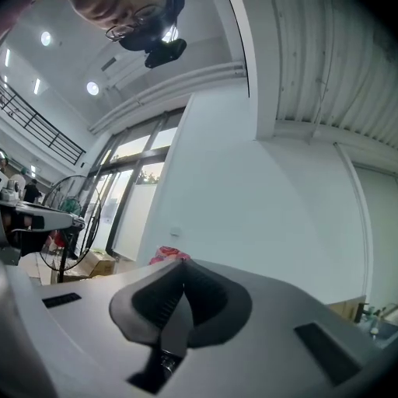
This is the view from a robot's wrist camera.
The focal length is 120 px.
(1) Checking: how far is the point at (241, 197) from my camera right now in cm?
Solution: 117
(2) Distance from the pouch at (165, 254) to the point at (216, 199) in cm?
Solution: 78
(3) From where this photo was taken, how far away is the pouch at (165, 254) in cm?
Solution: 62
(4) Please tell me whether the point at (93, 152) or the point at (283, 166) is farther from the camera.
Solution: point at (93, 152)
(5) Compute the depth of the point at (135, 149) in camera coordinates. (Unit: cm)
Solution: 282
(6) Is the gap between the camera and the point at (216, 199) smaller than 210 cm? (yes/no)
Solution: yes
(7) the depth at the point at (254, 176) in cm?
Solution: 124
